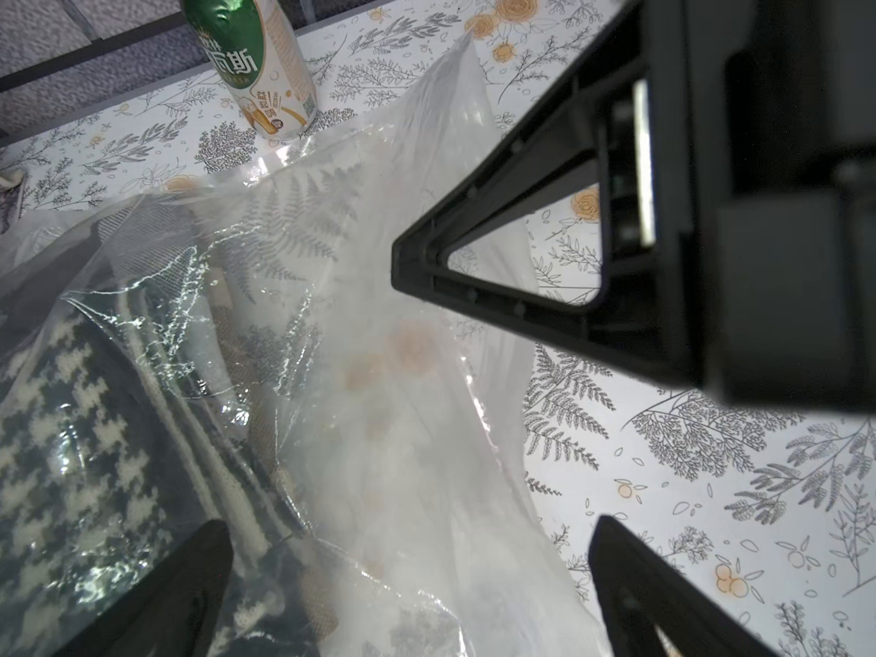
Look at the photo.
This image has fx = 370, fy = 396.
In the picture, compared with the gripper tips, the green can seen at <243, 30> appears higher.
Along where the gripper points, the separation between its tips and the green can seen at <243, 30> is 9.3 inches.
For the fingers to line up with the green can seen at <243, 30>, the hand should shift 4.1 inches left.
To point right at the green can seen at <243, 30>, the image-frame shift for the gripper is up.
